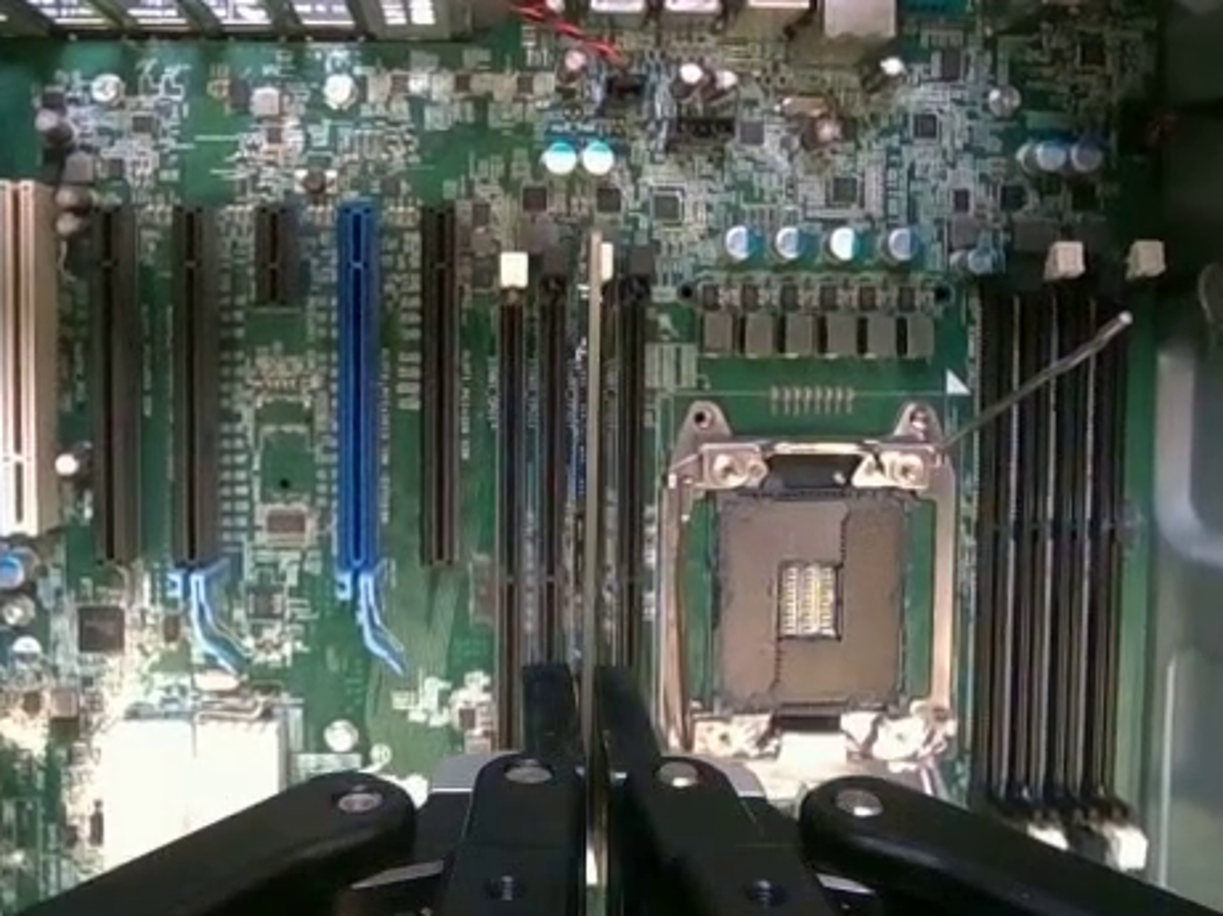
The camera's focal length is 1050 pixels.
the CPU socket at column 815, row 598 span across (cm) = 4.9
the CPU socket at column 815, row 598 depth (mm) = 270
